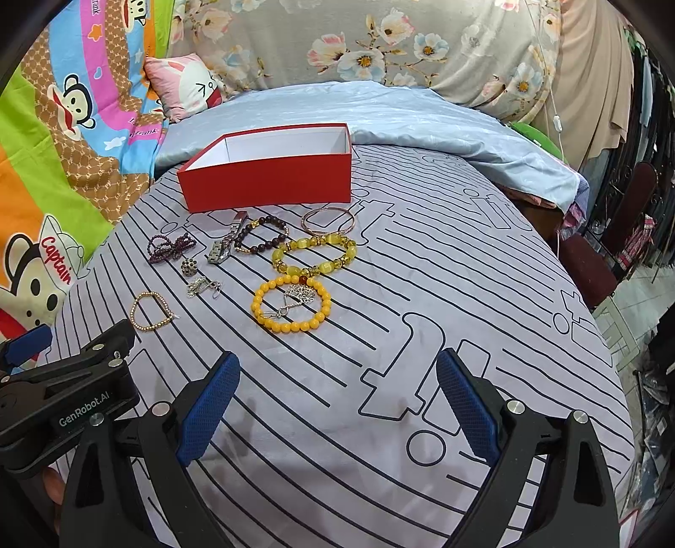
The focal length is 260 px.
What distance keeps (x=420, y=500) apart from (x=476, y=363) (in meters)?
0.109

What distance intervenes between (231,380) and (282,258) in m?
0.166

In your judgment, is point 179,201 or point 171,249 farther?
point 179,201

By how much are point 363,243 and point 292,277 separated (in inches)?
3.35

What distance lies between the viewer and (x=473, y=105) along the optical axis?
93.9cm

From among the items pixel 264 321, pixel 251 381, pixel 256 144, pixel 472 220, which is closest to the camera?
pixel 251 381

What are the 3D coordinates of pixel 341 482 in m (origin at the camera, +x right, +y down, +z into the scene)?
(0.001, 0.117, 0.122)

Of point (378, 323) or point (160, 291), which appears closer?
point (378, 323)

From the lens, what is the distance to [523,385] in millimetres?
156

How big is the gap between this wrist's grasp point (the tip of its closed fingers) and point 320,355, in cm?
5.9

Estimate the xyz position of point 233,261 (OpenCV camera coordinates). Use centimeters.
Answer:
(-10.8, -2.3, 25.3)

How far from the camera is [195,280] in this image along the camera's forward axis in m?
0.230

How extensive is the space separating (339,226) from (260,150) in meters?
0.270

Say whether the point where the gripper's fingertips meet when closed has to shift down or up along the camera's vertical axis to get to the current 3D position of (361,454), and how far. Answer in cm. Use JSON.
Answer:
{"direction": "down", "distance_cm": 6.7}

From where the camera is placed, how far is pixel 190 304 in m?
0.214

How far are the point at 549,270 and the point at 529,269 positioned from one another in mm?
37

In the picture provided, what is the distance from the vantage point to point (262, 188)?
0.299 metres

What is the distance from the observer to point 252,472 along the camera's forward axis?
0.123 meters

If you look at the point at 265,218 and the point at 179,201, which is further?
the point at 179,201

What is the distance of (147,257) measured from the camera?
0.258 metres

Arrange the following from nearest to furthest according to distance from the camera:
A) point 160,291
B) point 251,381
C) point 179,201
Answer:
1. point 251,381
2. point 160,291
3. point 179,201

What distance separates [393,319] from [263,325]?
10.4 cm

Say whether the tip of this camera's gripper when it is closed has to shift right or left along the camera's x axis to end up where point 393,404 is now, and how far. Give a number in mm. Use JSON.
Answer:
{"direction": "right", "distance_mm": 35}

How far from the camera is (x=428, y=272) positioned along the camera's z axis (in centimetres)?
23.9

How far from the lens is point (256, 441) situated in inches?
5.42

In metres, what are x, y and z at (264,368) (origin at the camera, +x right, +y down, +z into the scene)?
(-0.053, 0.060, 0.175)

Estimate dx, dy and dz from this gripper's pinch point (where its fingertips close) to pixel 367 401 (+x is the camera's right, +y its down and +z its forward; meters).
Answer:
(0.017, 0.040, 0.030)
